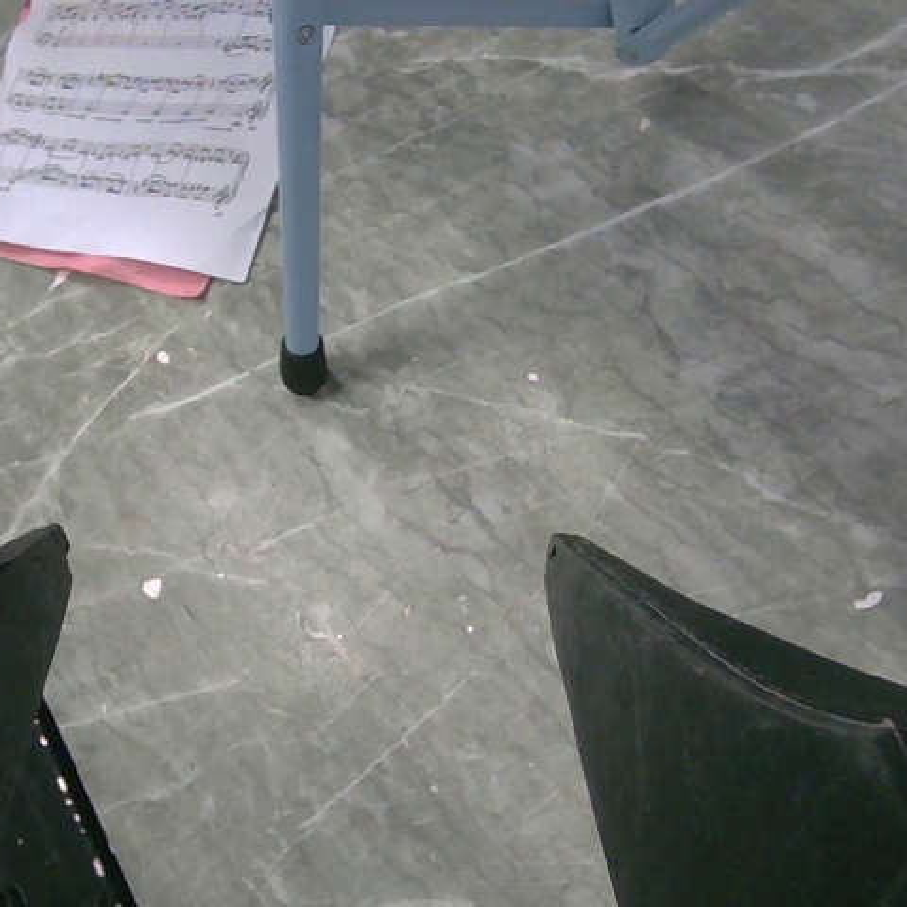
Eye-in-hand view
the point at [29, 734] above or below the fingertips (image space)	below
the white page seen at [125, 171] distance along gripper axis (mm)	293
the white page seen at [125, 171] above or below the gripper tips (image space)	above
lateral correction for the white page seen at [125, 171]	left
